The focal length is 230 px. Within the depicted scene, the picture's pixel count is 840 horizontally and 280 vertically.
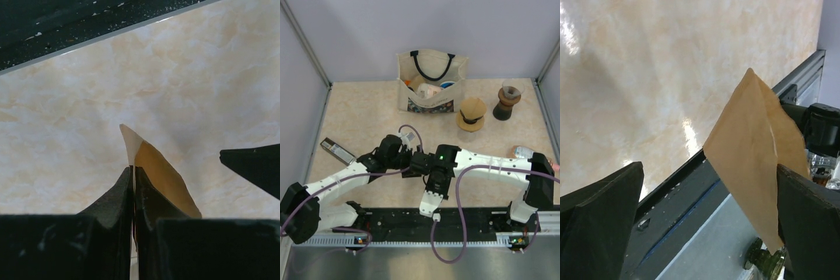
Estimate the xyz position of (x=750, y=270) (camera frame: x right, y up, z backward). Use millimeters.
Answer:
(152, -390, -669)

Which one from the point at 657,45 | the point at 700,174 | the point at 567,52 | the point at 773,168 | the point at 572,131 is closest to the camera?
the point at 773,168

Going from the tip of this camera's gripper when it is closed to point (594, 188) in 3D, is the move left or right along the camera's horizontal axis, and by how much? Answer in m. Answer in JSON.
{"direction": "left", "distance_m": 0.050}

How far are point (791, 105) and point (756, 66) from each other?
0.129 meters

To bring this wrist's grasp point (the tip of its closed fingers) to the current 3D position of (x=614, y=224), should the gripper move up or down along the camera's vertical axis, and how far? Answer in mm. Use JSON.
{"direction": "down", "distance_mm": 20}

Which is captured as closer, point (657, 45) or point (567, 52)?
point (567, 52)

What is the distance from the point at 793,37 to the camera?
0.454 meters

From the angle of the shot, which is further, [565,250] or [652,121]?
[652,121]

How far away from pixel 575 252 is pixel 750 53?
0.347 metres

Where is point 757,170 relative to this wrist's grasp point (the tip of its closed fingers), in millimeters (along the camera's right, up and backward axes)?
(35, -1, -3)

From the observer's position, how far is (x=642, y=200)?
27.0 cm

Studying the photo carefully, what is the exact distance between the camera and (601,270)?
0.094 meters

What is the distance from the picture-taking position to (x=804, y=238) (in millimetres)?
97

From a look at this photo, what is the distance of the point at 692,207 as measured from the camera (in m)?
0.351

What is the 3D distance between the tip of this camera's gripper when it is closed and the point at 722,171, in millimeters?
31

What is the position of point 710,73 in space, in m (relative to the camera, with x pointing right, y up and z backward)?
(0.013, 0.086, -0.294)

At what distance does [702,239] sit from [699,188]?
112mm

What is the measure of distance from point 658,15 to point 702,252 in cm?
38.4

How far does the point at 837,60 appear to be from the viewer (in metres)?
0.629

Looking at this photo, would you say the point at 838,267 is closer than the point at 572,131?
Yes

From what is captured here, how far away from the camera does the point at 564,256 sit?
71 mm

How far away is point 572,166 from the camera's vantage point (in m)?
0.194

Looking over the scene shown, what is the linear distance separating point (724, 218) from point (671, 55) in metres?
0.327

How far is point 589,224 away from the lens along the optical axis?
0.084 metres

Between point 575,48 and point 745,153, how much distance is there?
0.146 m

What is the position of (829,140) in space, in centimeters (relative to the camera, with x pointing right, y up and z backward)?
(22.1, -0.1, -38.2)

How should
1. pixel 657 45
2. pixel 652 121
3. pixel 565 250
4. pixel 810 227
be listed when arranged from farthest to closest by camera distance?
pixel 652 121
pixel 657 45
pixel 810 227
pixel 565 250
